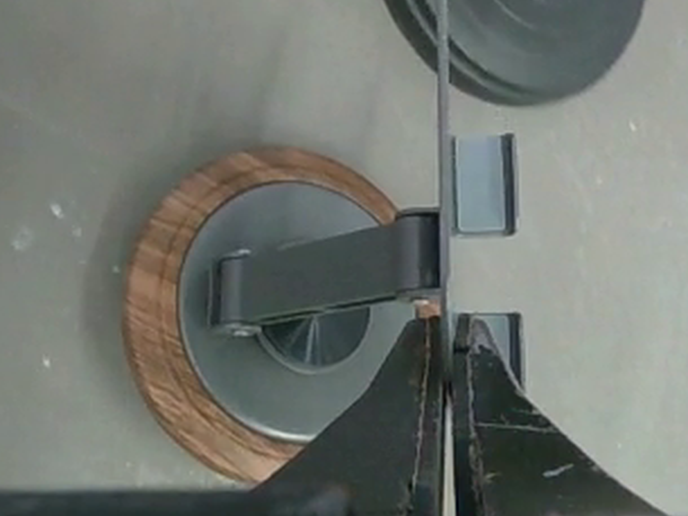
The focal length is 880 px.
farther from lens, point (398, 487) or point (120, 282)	Point (120, 282).
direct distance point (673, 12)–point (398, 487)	12 in.
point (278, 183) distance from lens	9 in.
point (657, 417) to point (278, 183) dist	7 in.
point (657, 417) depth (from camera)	13 in.
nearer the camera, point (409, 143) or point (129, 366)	Point (129, 366).
